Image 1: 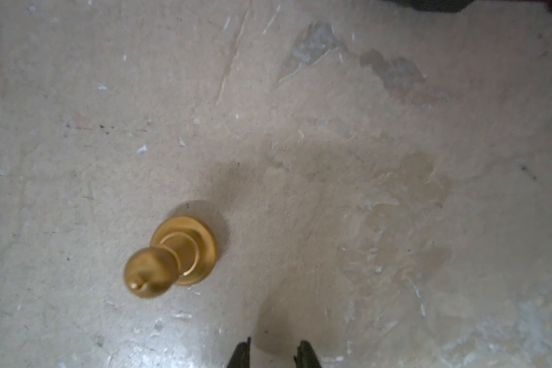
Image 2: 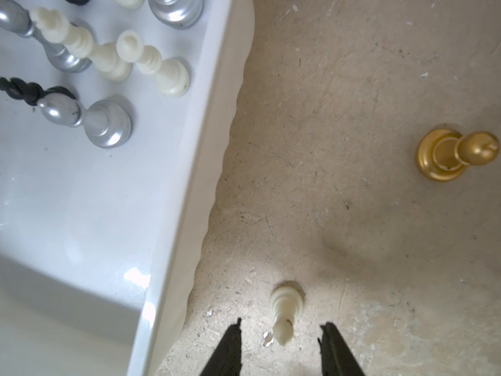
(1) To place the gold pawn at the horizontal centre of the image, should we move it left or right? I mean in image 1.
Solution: Right
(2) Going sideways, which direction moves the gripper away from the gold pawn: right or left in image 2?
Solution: Left
